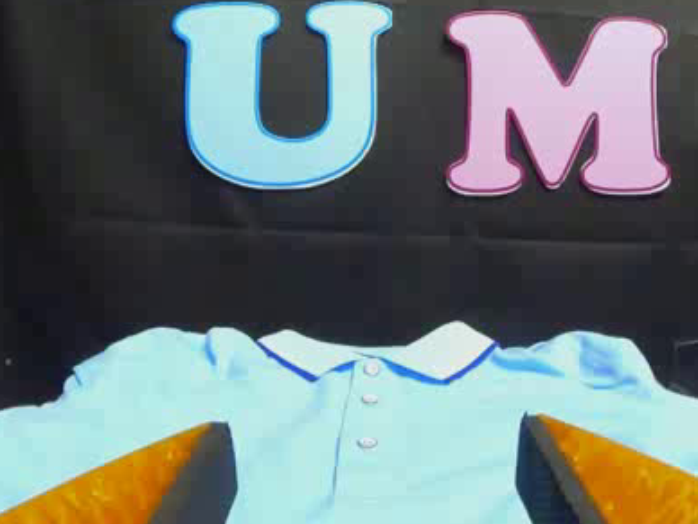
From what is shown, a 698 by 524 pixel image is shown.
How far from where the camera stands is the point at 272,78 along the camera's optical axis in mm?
813

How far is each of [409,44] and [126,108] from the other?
44.8cm

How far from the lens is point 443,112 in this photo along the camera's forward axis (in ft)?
2.71

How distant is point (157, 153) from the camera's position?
827mm

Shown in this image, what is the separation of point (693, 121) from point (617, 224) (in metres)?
0.24

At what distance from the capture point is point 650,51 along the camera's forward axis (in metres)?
0.79

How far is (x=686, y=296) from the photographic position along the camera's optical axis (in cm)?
86.9

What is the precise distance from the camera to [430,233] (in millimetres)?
862

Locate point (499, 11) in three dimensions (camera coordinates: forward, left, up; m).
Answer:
(0.790, -0.231, 0.435)

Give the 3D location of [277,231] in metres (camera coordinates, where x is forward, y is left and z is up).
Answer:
(0.860, 0.106, 0.051)

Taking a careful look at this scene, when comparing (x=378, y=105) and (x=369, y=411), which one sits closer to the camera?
(x=369, y=411)

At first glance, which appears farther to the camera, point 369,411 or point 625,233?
point 625,233

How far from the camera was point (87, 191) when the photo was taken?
83.7cm

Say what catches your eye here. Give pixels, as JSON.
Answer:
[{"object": "light blue polo shirt", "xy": [373, 497]}]

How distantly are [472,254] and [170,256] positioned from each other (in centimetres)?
45.9

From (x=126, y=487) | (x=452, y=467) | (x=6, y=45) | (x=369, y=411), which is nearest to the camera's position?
(x=126, y=487)

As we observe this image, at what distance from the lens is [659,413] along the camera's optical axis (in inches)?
10.39

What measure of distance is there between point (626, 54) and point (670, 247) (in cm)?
37.1
